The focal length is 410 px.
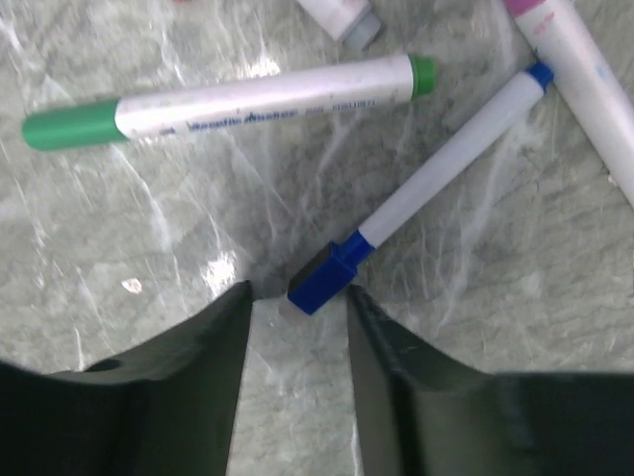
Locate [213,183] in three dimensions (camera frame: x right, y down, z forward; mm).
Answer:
(-34, -18, 136)

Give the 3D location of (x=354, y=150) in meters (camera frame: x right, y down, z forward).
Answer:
(0.012, -0.028, 0.131)

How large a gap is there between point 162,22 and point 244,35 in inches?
0.93

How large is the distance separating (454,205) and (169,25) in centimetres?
10.4

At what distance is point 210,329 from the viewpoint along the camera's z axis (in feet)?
0.32

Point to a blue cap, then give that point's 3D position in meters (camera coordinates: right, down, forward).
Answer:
[323,277], at (0.002, 0.013, 0.135)

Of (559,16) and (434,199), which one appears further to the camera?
(434,199)

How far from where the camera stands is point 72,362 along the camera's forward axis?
16.8cm

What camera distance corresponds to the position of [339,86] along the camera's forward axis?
115mm

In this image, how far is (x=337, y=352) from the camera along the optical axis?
0.16 meters

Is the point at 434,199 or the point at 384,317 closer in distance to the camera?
the point at 384,317

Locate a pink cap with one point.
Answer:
(533, 3)

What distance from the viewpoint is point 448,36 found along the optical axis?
0.386ft

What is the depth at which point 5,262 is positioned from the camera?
150 mm

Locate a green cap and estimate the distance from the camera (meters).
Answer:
[71, 126], 0.121 meters

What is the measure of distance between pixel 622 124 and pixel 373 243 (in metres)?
0.08

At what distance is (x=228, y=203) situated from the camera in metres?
0.14

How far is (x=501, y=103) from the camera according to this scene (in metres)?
0.12

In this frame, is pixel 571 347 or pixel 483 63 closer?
pixel 483 63

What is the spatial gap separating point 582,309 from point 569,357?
0.074 feet
